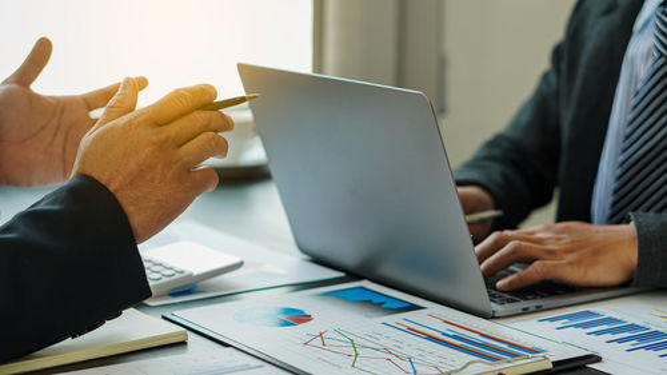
Operator: What's your best estimate of how long the document with charts located at <371, 334> is?
Robot: roughly 30.5 cm
Operator: How far from the camera would you say the document with charts located at <371, 334> is?
Robot: roughly 95.8 cm
Operator: What is the longest dimension of the laptop located at <378, 190>?
Robot: roughly 29.9 cm
Operator: How much distance separates the camera from the laptop located at <378, 190>?
Robot: roughly 105.2 cm
